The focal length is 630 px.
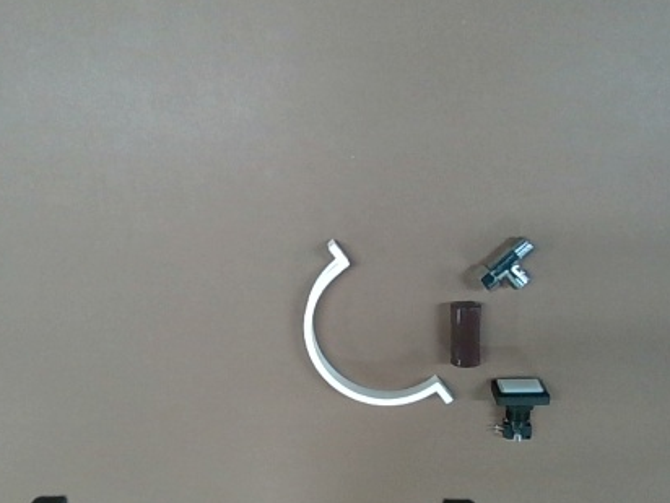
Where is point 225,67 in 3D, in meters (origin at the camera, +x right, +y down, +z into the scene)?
(-0.105, -0.174, 0.607)

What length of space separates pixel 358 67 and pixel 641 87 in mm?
258

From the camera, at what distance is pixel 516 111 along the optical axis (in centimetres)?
60.7

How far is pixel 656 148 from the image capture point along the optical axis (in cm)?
60.9

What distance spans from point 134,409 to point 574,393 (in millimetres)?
463

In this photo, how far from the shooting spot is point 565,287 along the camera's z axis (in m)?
0.630

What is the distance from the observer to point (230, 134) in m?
0.617

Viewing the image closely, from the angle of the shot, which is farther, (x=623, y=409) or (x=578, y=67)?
(x=623, y=409)

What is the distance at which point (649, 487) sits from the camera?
659mm

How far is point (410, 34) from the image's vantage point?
59.9 cm

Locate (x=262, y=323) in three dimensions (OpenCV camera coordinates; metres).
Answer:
(-0.075, 0.074, 0.645)

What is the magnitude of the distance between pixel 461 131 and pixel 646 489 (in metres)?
0.419

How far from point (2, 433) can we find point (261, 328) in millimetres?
324

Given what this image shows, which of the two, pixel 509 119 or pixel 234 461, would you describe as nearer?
pixel 509 119

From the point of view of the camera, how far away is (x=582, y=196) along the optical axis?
0.617 m

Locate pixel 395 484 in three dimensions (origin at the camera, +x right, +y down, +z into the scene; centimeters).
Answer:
(6.6, 25.1, 66.8)

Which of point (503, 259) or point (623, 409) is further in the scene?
point (623, 409)

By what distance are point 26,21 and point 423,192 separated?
418 millimetres

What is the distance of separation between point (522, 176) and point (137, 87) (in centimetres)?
38.0

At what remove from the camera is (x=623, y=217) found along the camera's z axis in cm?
61.8

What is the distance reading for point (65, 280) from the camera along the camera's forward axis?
0.644m
